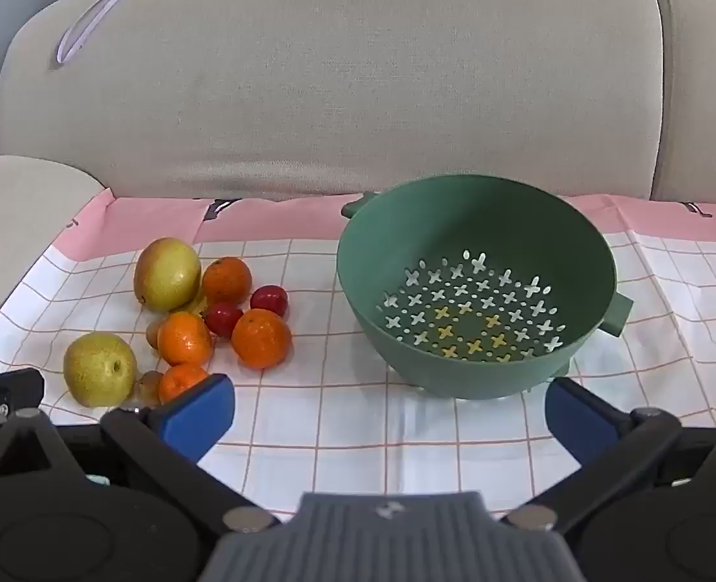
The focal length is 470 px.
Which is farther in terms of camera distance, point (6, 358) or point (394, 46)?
point (394, 46)

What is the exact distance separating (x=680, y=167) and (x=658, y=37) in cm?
17.0

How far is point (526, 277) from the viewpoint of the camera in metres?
0.404

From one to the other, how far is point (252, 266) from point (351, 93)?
225mm

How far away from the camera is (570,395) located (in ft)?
0.355

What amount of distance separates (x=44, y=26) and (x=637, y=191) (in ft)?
2.849

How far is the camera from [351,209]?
36.8cm

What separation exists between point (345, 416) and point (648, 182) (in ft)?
1.567

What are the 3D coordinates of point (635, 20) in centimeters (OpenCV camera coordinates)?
(33.0, -32.4, 44.4)

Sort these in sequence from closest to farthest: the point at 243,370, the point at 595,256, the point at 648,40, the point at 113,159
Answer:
the point at 595,256 → the point at 243,370 → the point at 648,40 → the point at 113,159

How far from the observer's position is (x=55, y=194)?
550 millimetres

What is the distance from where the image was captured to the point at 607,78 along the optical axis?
0.472 m

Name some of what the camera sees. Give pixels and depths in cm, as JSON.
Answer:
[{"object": "beige sofa seat", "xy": [335, 77], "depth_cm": 50.6}, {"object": "colander", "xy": [476, 283], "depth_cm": 41.6}]

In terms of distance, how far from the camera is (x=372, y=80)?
50.4 centimetres

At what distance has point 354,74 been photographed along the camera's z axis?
50.3 cm

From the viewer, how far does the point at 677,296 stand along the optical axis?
37.2 centimetres

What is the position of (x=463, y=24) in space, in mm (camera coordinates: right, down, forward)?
(114, -295, 471)

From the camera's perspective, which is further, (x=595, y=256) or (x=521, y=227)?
(x=521, y=227)
